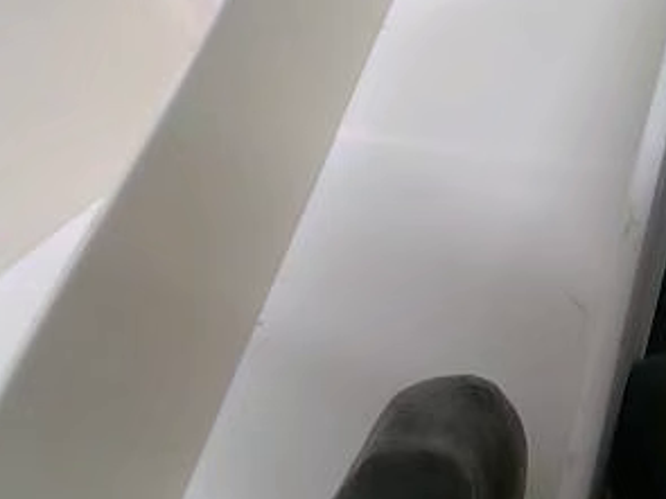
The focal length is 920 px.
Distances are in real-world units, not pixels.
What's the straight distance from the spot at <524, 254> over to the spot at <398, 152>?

0.034 metres

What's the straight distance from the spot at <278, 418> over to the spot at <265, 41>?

0.061 metres

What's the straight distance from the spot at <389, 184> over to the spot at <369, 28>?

0.037 metres

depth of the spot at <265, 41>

0.156 metres

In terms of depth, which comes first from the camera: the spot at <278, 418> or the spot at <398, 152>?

the spot at <278, 418>

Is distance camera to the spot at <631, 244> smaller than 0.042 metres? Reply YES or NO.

NO

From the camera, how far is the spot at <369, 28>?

0.185 metres

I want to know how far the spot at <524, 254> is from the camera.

0.147 metres

